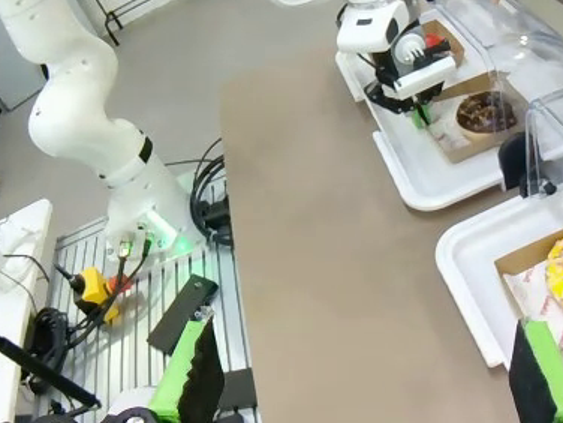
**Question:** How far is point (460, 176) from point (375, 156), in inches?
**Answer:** Estimated: 5.6 inches.

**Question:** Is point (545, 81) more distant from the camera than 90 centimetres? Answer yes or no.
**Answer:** No

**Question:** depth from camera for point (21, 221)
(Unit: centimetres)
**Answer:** Close to 115.5 centimetres.

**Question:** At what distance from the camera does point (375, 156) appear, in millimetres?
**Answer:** 777 millimetres from the camera.

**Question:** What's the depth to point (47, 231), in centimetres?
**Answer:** I'd say 113.0 centimetres.

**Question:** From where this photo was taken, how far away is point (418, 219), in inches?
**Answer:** Point (418, 219) sits about 26.4 inches away.

